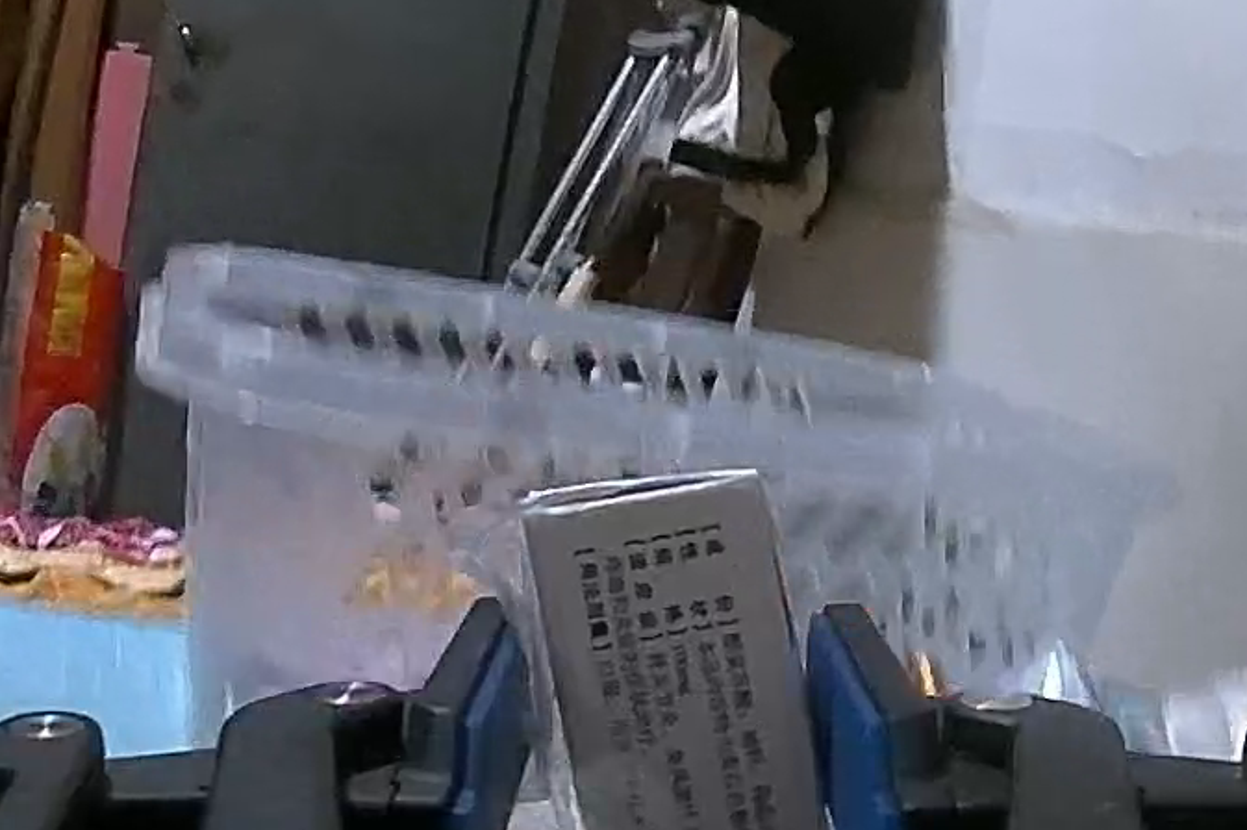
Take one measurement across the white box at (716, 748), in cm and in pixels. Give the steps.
True size ≈ 2.5 cm
Opposite edges: (572, 774), (807, 732)
Size in pixels = √((807 - 572)² + (774 - 732)²) = 239 px
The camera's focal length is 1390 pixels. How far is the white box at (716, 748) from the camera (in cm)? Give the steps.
Distance from the camera = focal length · true size / size in pixels = 1390 · 2.5 / 239 = 14.5 cm
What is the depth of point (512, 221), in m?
2.892
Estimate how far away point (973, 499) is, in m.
0.334
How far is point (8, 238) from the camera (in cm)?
238.6
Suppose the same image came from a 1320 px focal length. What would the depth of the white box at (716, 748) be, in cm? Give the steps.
Distance from the camera = focal length · true size / size in pixels = 1320 · 2.5 / 239 = 13.8 cm
